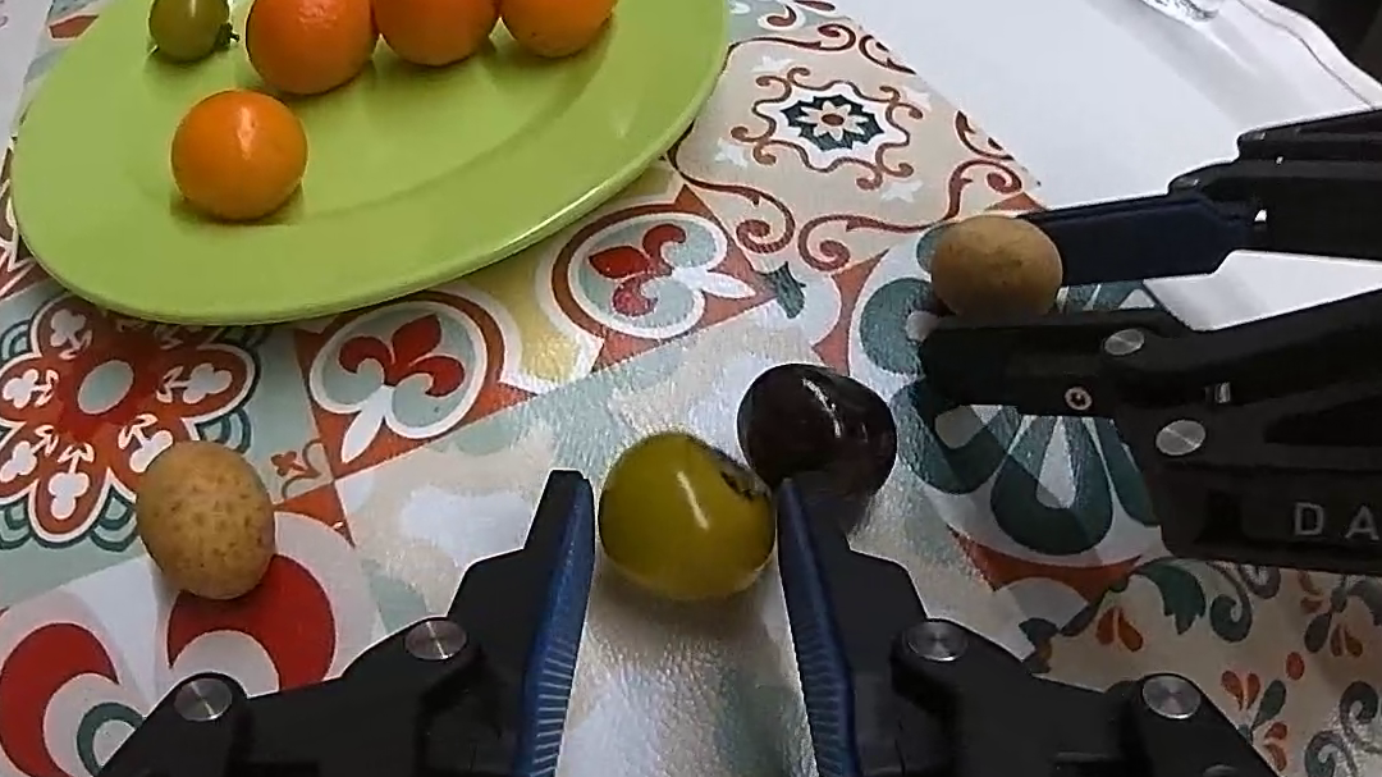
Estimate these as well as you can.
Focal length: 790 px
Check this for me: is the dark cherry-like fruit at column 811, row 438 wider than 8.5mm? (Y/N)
Y

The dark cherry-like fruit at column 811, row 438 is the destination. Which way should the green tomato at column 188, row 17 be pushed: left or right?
right

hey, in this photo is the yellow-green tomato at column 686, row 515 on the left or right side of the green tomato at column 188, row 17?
right

